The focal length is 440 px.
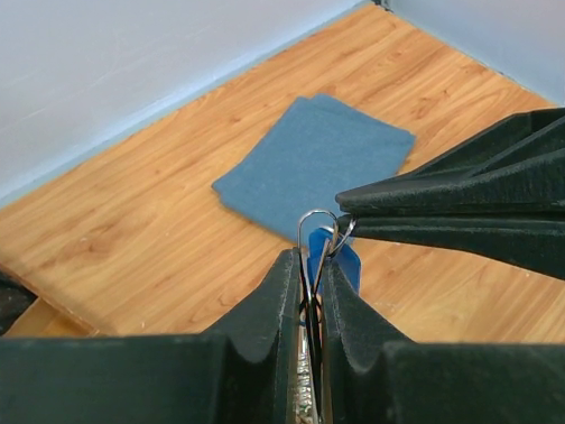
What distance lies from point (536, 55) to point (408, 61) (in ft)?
0.702

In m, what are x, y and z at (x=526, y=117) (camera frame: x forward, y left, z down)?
(0.147, -0.086, -0.033)

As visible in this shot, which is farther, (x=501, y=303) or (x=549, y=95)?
(x=549, y=95)

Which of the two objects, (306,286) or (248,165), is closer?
(306,286)

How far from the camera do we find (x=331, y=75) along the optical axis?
75.4 cm

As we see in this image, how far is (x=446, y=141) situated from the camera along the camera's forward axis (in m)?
0.646

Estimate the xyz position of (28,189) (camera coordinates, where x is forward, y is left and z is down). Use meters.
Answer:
(0.671, 0.376, -0.034)

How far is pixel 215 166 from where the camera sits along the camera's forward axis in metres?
0.661

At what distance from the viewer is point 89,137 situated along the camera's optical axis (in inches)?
27.80

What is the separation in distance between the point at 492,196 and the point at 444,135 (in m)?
0.588

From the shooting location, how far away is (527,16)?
68.5cm

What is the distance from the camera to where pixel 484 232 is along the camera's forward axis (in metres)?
0.113

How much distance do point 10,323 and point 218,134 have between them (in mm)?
374

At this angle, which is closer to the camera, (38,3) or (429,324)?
(429,324)

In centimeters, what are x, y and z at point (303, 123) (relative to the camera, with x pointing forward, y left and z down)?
(67.4, -3.3, -13.5)

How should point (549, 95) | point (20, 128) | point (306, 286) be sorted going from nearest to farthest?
1. point (306, 286)
2. point (20, 128)
3. point (549, 95)

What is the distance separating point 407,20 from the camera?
0.893m

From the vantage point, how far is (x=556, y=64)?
2.262 feet

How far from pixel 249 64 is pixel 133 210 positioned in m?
0.344

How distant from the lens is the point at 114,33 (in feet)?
2.072

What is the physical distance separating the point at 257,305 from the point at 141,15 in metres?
0.652

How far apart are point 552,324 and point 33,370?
1.848ft

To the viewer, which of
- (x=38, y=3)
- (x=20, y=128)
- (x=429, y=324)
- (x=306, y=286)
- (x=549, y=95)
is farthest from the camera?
(x=549, y=95)
